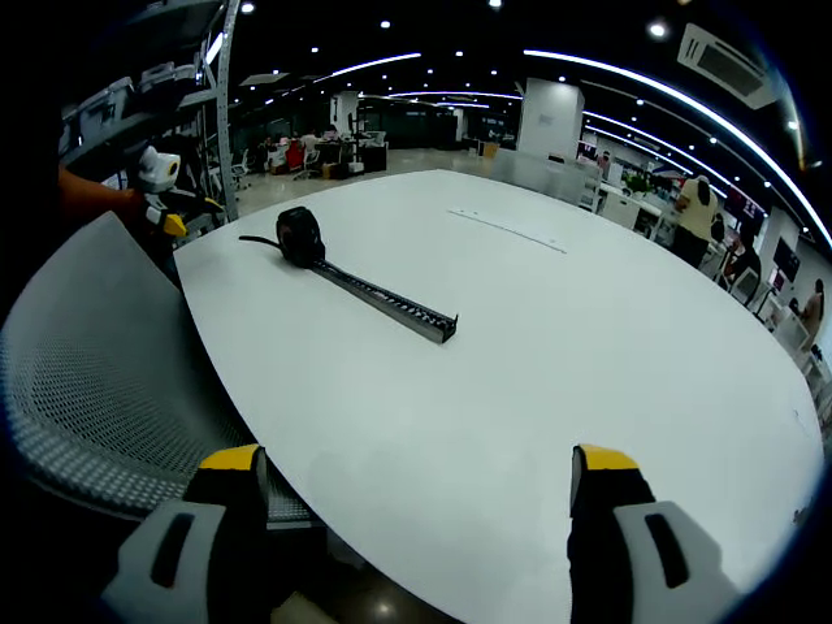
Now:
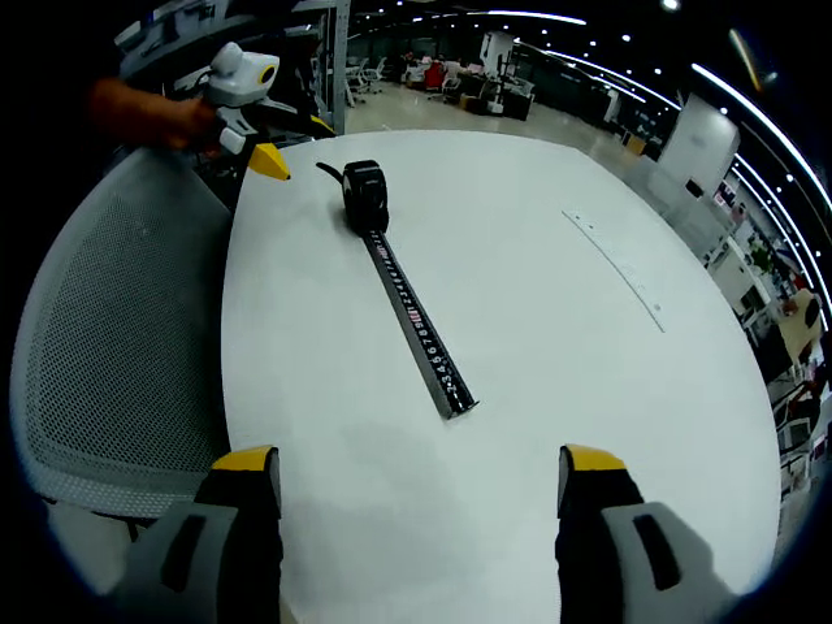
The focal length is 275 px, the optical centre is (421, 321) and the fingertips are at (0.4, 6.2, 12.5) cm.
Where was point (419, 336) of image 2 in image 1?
[389, 303]
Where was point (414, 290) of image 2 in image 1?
[369, 282]
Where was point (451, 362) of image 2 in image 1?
[424, 307]
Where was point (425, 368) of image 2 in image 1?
[404, 319]
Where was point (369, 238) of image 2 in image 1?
[316, 266]
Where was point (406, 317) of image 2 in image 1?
[371, 299]
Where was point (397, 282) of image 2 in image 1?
[353, 282]
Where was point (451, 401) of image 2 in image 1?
[437, 328]
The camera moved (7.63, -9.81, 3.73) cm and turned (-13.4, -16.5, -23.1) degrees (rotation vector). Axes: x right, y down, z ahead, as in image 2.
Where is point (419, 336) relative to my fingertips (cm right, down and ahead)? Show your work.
Match in image 1: (389, 303)
Lens distortion: small
Without the rotation = (389, 303) rotated by (13.4, 16.5, 23.1) degrees = (491, 241)
Parallax in y = 241 − 336 = -95 px
Pixels from centre = 241 − 321 = -80 px
Depth = (focal length × move down − pixels from centre × move ahead) ÷ parallax = (275 × (-9.81) − (-80) × 3.73) ÷ (-95) = (-2697.75 − (-298.4)) ÷ (-95) = -2399.35 ÷ (-95) = 25.3 cm
Right of the camera = (x − centre x) × depth ÷ focal length = (419 − 421) × 25.3 ÷ 275 = -0.2 cm
Down from the camera = (y − centre y) × depth ÷ focal length = (336 − 321) × 25.3 ÷ 275 = 1.4 cm
From the fingertips = (right, down, depth) − fingertips = (-0.2, 1.4, 25.3) − (0.4, 6.2, 12.5) = (-0.6, -4.8, 12.8) cm
Between the fingers? no
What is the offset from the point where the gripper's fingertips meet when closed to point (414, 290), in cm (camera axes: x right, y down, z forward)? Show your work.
Match in image 1: (369, 282)
Lens distortion: small
Without the rotation = (369, 282) rotated by (13.4, 16.5, 23.1) degrees = (481, 212)
Parallax in y = 212 − 290 = -78 px
Pixels from centre = 212 − 321 = -109 px
Depth = (focal length × move down − pixels from centre × move ahead) ÷ parallax = (275 × (-9.81) − (-109) × 3.73) ÷ (-78) = (-2697.75 − (-406.57)) ÷ (-78) = -2291.18 ÷ (-78) = 29.4 cm
Right of the camera = (x − centre x) × depth ÷ focal length = (414 − 421) × 29.4 ÷ 275 = -0.7 cm
Down from the camera = (y − centre y) × depth ÷ focal length = (290 − 321) × 29.4 ÷ 275 = -3.3 cm
From the fingertips = (right, down, depth) − fingertips = (-0.7, -3.3, 29.4) − (0.4, 6.2, 12.5) = (-1.1, -9.5, 16.9) cm
Between the fingers? no
